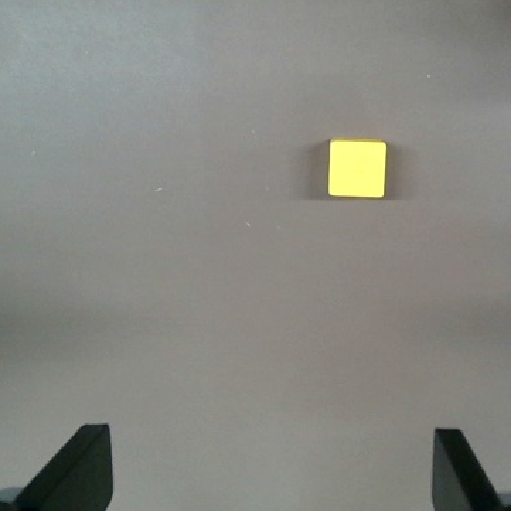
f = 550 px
lateral offset of the block at 357,169 from the gripper fingers? A rough figure will do. Reply in plain English. 5cm to the right, approximately.
Forward gap along the tool axis between gripper tips and the block at 357,169? A rough figure will do. Reply in plain English. Still 34cm.
I'm the arm. In my wrist camera, how far is the block at 357,169 above or below where I'm pointing? A rough figure will do. Reply in plain English. Move 9cm up.
